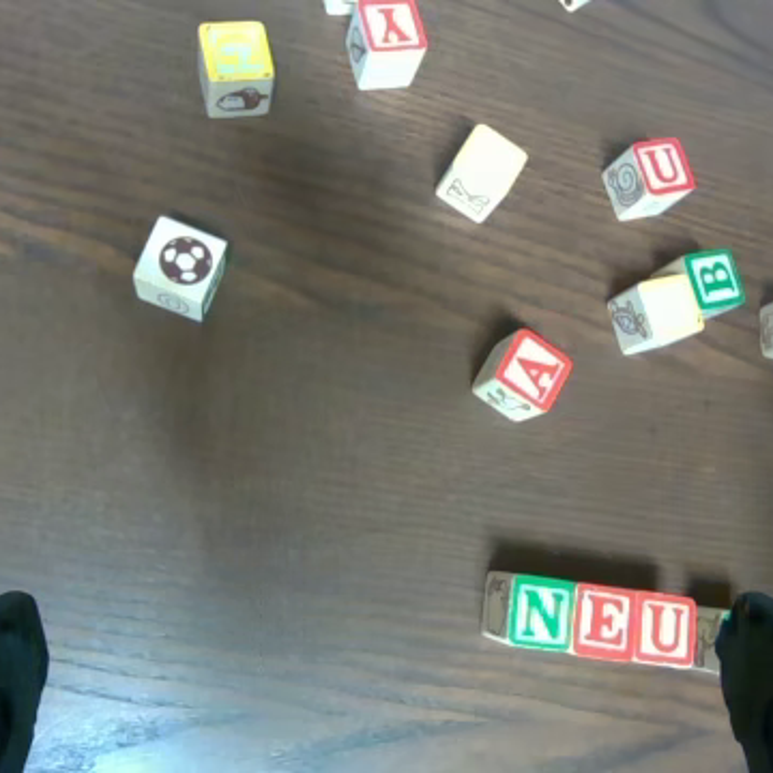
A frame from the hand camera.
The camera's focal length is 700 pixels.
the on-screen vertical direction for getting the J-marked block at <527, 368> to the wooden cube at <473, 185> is up
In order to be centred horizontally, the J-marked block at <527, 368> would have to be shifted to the left.
